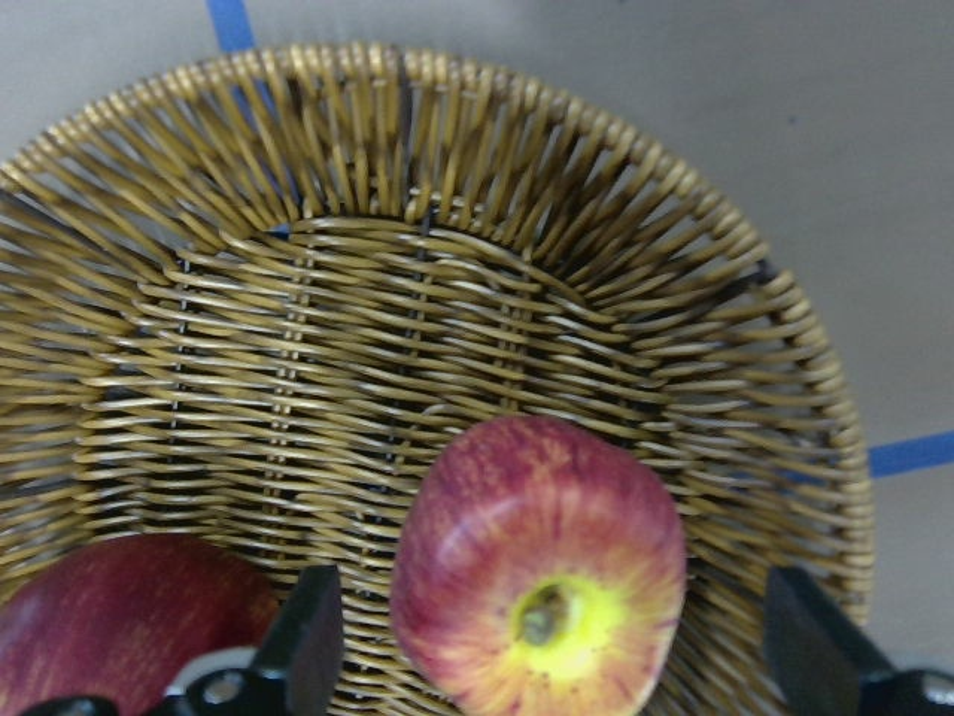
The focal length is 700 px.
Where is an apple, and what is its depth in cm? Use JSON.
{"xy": [537, 573], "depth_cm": 15.2}
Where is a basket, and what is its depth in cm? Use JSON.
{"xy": [446, 178], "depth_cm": 18.3}
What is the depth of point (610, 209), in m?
0.175
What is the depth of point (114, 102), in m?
0.161
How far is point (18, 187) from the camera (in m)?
0.172
